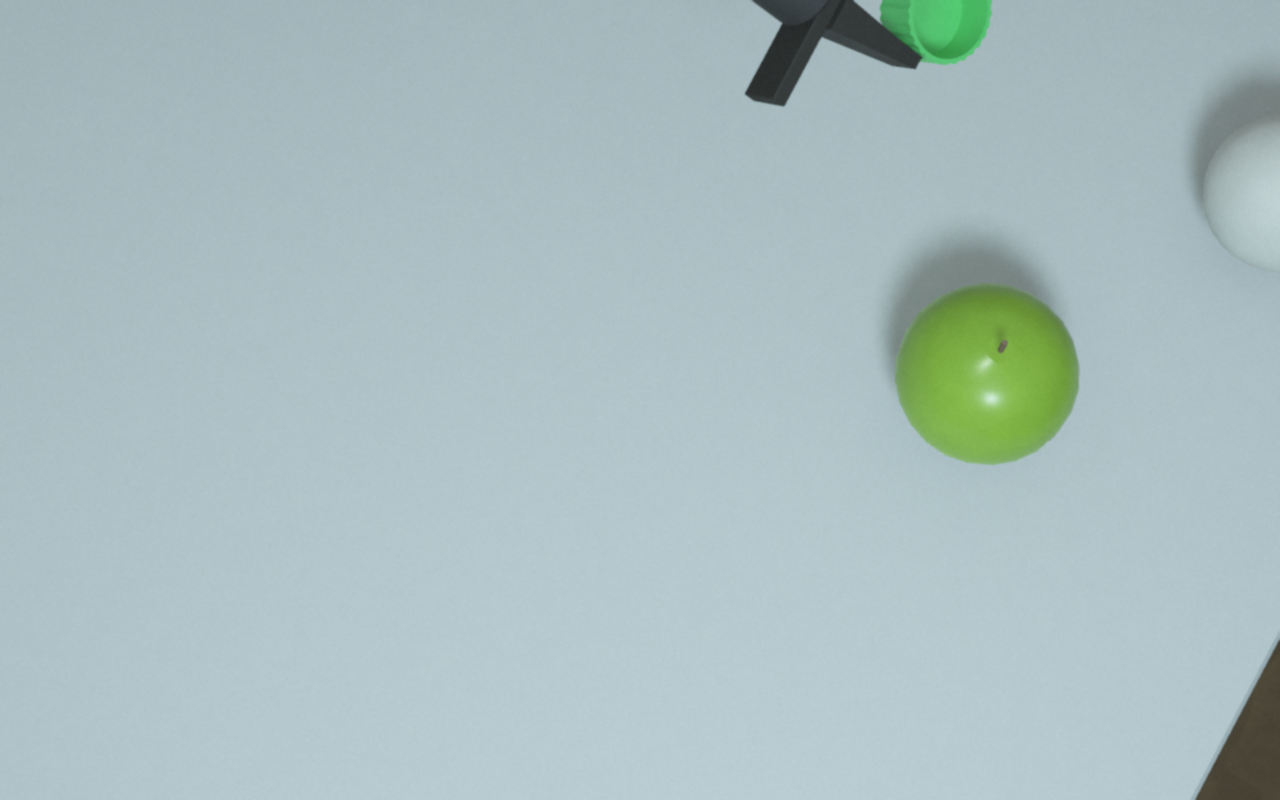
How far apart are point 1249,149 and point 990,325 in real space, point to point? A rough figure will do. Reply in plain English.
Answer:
About 136 millimeters apart.
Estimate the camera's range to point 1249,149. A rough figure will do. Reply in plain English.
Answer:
815 millimeters or so.
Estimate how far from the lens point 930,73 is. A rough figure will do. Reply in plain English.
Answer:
Around 887 millimeters.
